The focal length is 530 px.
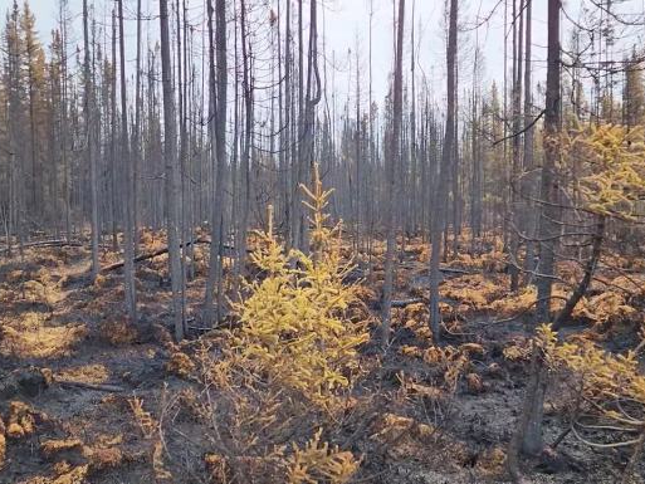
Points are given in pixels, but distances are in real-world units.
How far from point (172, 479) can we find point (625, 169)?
4550 millimetres

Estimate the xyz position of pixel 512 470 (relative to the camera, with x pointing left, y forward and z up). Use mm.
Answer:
(-1904, 5366, -2298)

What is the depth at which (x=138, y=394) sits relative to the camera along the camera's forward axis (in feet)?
27.7

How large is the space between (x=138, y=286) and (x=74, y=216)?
69.9ft

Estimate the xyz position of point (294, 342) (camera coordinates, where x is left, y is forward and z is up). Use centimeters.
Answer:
(20, 374, -71)

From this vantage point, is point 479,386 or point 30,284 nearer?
point 479,386

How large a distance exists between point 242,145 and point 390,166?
4324 mm

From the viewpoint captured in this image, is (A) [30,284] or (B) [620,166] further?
(A) [30,284]

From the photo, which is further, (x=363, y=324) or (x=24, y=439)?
(x=24, y=439)

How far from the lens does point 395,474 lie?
5.92m

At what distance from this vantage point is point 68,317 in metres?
13.1

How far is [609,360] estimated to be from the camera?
4393 millimetres

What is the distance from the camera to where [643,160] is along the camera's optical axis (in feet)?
13.5

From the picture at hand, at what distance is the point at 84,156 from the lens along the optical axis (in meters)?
26.8

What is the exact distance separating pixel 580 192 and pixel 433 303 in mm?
6484

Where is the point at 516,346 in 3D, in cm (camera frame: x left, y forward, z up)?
(-388, 1072, -209)

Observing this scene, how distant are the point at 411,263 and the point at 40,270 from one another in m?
13.1

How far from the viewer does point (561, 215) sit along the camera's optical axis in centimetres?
580

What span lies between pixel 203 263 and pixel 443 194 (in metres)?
9.93

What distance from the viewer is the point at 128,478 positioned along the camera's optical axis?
19.3 ft

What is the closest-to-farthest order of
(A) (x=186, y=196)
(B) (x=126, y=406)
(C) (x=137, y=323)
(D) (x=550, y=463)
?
(D) (x=550, y=463), (B) (x=126, y=406), (C) (x=137, y=323), (A) (x=186, y=196)

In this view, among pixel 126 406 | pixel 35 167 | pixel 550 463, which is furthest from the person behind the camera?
pixel 35 167

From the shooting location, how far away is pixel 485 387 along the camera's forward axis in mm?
8892
